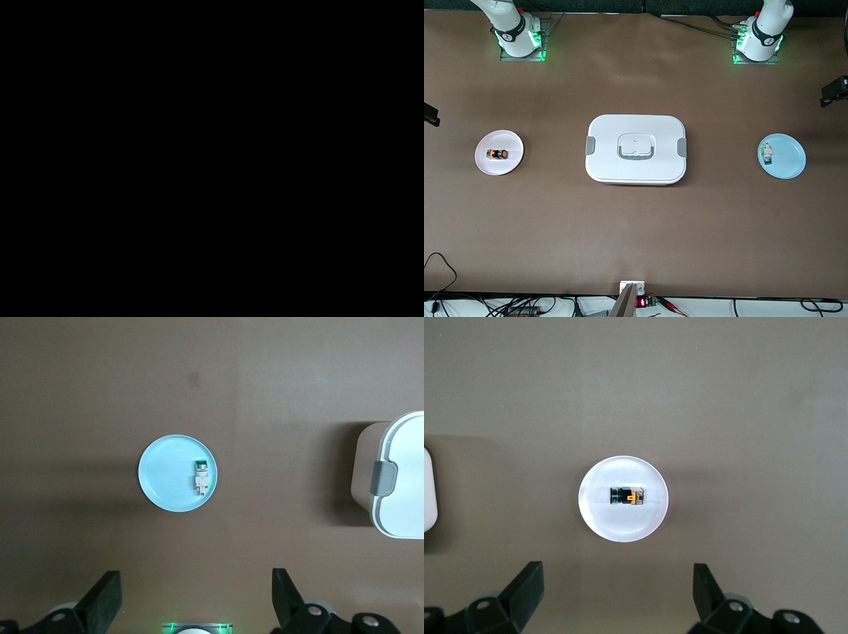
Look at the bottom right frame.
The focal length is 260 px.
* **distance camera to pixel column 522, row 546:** 55.7 cm.
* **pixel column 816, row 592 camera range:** 58.9 cm.
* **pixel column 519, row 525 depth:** 55.0 cm.
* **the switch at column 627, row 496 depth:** 54.1 cm.
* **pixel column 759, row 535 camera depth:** 56.7 cm.
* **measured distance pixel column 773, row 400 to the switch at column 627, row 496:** 36.2 cm.
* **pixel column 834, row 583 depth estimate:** 58.7 cm.
